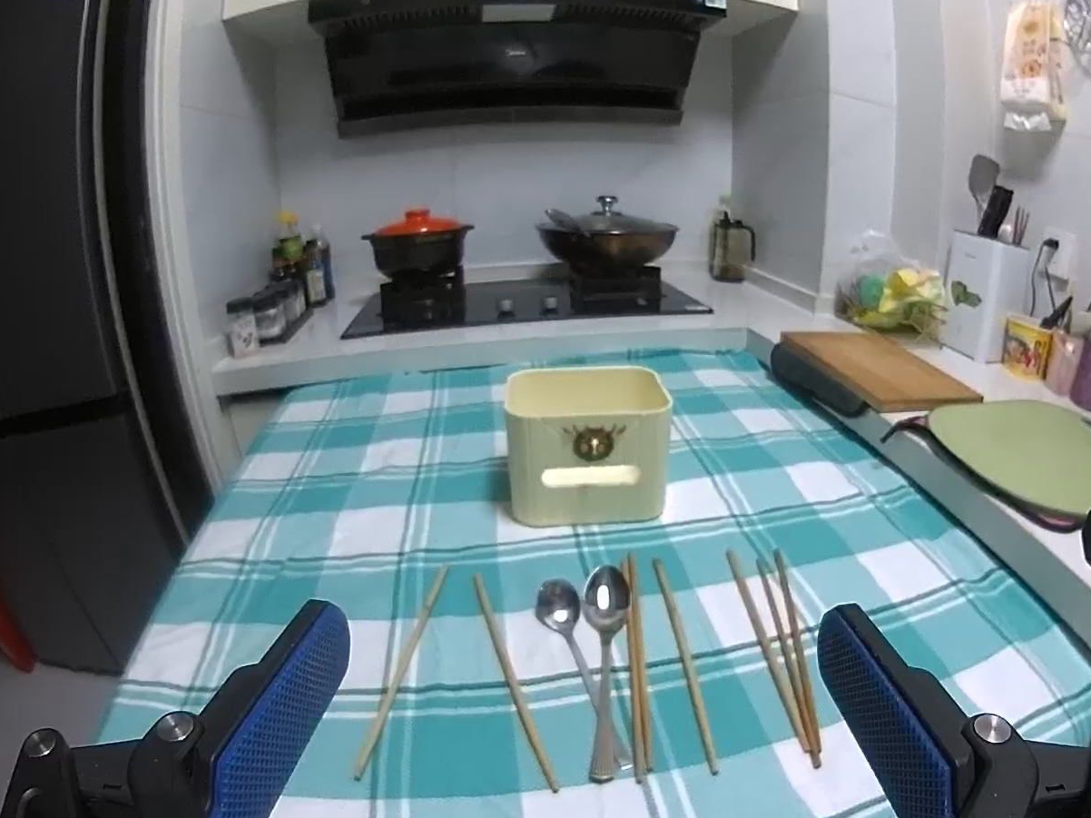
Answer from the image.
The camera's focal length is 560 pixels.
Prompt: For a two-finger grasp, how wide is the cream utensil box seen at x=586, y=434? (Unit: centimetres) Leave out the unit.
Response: 15.3

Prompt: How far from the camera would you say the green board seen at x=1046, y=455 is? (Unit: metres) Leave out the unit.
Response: 0.524

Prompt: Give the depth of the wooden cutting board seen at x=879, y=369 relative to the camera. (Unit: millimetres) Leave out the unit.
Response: 753

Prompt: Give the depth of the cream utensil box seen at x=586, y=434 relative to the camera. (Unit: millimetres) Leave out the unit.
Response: 516

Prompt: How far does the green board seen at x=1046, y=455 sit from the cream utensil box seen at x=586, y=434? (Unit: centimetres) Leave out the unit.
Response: 58.1

